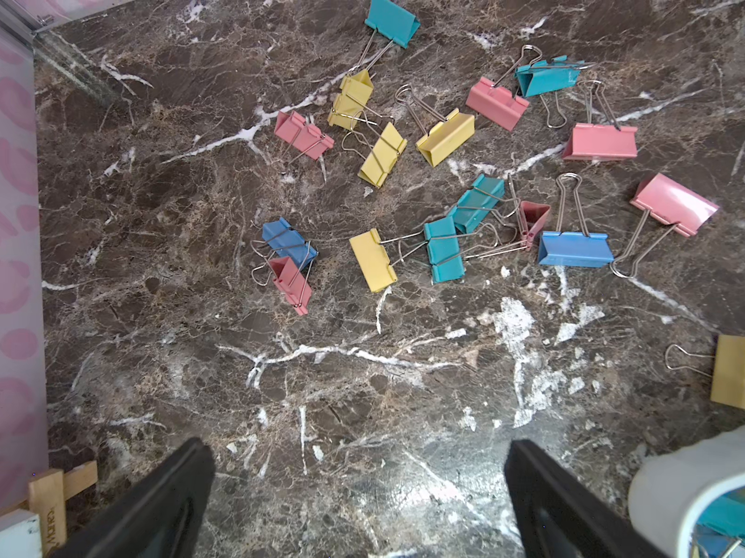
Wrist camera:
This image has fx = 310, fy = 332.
With the pink clip near x=310, y=142 as reference, answer right or left: where is the blue binder clip near x=565, y=249 in the image? Format: JSON -> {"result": "right"}
Camera directions only: what left/right, up/down and forward/back move takes the blue binder clip near x=565, y=249 to the teal binder clip near x=478, y=200? Report lengths in cm. Use signs: + is right and down and forward. Format: JSON -> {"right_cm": -6.6, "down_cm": -4.2, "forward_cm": 1.8}
To bring the blue binder clip near x=565, y=249 over to the pink clip near x=310, y=142, does the robot need to move it down or up in the image? Format: JSON -> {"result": "up"}
